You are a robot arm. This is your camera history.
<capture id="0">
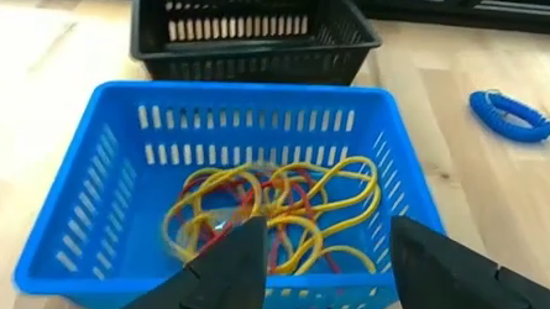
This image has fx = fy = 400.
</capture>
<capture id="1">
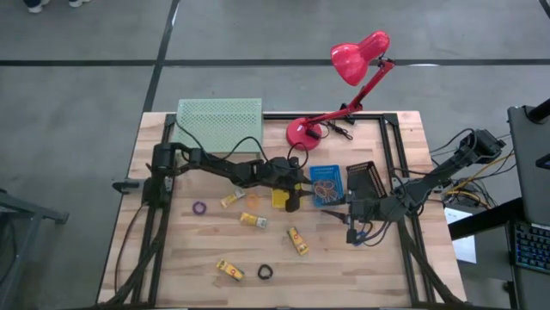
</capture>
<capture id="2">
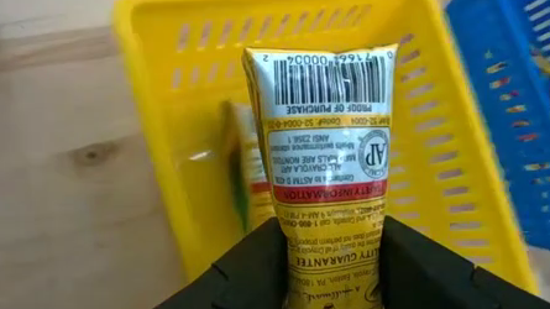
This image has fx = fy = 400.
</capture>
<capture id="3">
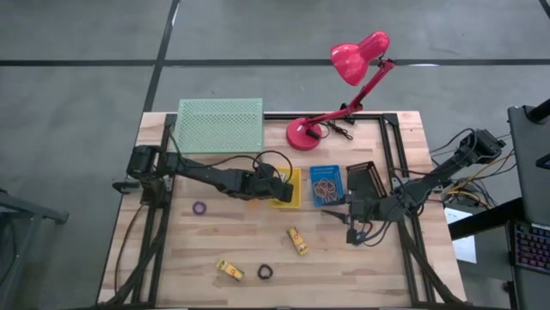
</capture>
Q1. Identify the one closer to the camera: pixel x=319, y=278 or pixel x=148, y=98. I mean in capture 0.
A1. pixel x=319, y=278

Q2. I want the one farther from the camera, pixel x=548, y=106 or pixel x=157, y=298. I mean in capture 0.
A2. pixel x=548, y=106

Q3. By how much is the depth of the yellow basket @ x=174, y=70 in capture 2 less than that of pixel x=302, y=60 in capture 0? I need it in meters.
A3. 0.118

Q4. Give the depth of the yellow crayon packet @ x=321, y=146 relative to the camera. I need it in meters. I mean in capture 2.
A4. 0.083

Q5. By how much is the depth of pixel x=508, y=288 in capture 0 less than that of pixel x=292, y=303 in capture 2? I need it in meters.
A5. 0.024

